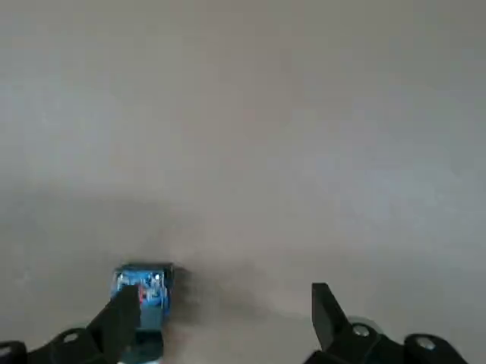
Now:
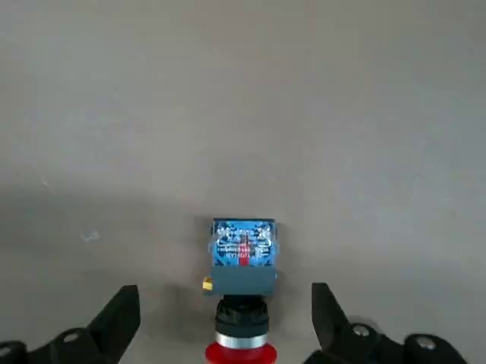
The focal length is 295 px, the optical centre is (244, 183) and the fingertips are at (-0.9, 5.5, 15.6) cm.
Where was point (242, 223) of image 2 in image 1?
[137, 272]
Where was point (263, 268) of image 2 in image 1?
[153, 309]
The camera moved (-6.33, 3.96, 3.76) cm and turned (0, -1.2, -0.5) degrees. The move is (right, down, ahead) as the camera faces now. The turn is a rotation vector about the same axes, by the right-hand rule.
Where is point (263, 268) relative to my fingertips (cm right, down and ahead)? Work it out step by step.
In image 1: (153, 309)
Lens distortion: small
With the camera's turn undone = (153, 309) rotated by (0, 1.2, 0.5) degrees = (159, 307)
Disparity in x = 159 - 263 = -104 px
Pixels from centre = 159 - 244 = -85 px
Depth = (focal length * move right - pixels from centre * move ahead) / disparity = (295 * (-6.33) - (-85) * 3.76) / (-104) = (-1867.35 - (-319.6)) / (-104) = -1547.75 / (-104) = 14.9 cm
Right of the camera = (x - centre x) * depth / focal length = (263 - 244) * 14.9 / 295 = 1.0 cm
Down from the camera = (y - centre y) * depth / focal length = (268 - 183) * 14.9 / 295 = 4.3 cm
From the fingertips = (right, down, depth) - fingertips = (1.0, 4.3, 14.9) - (-0.9, 5.5, 15.6) = (1.9, -1.2, -0.7) cm
Would the fingertips close on that exact spot? maybe
